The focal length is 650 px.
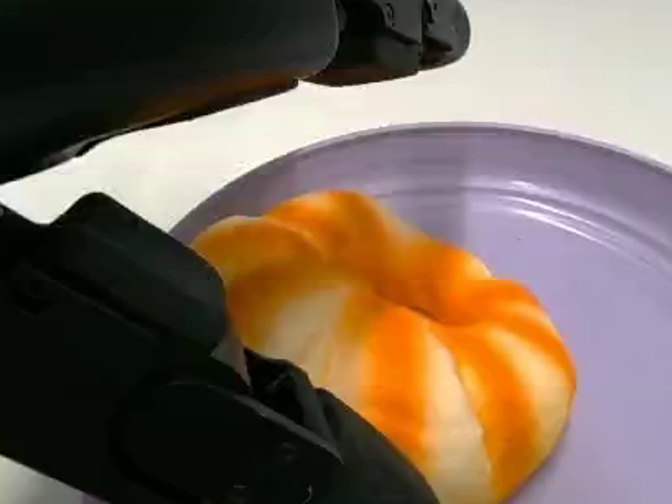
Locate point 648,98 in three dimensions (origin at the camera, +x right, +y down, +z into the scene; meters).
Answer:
(0.139, -0.069, 0.283)

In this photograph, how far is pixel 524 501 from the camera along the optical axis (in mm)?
156

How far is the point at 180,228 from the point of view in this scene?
0.618ft

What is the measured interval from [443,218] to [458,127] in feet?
0.11

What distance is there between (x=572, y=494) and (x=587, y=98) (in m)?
0.19

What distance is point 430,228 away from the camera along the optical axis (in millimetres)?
218

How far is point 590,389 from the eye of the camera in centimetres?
17.6

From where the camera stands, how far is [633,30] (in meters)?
0.33

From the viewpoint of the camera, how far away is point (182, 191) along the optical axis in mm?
258

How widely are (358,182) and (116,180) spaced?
0.347 feet

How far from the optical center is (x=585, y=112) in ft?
0.91

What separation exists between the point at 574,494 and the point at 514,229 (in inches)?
3.59

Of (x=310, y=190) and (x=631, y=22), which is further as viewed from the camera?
(x=631, y=22)

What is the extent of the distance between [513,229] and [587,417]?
0.07 meters

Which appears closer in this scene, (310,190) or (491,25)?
(310,190)

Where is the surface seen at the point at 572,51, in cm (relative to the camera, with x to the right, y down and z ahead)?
(11.7, -10.0, 31.5)

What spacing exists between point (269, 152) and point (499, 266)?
0.373 feet

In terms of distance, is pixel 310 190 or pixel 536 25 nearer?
pixel 310 190

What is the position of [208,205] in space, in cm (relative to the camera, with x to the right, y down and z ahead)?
(-3.9, -1.4, 19.8)

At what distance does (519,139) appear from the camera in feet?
0.73

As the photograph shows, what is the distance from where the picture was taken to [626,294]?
7.73 inches
